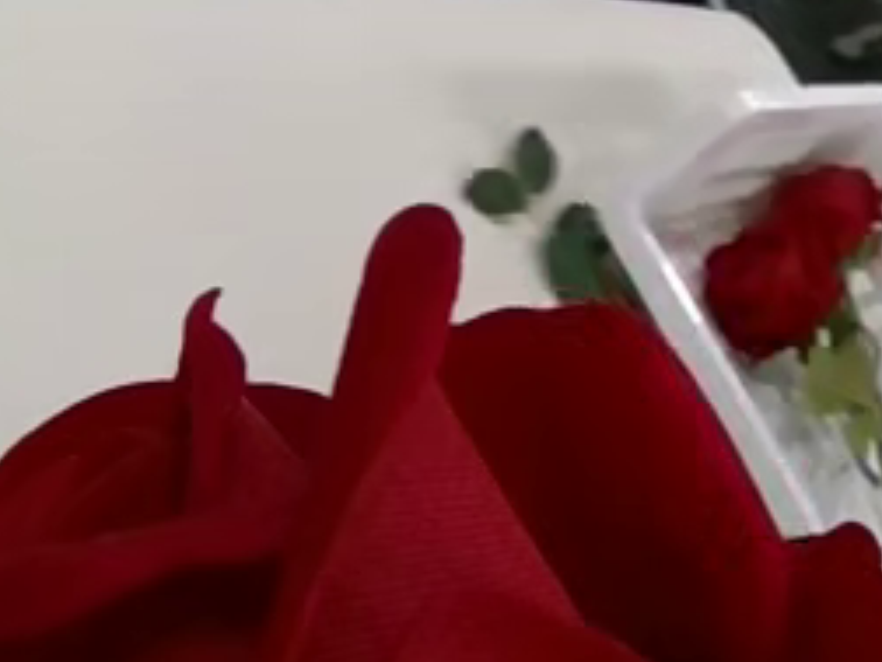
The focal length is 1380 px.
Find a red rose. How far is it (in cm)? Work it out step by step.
Pixel: (764, 292)
Edges: (736, 235), (810, 342)
Size in the image = sqrt((810 - 736)^2 + (342 - 235)^2) = 130 px
True size: about 7.5 cm
Depth = focal length * true size / size in the image = 1380 * 7.5 / 130 = 79.6 cm
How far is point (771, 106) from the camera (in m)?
0.765
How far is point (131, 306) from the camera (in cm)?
52.8
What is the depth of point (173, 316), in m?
0.538
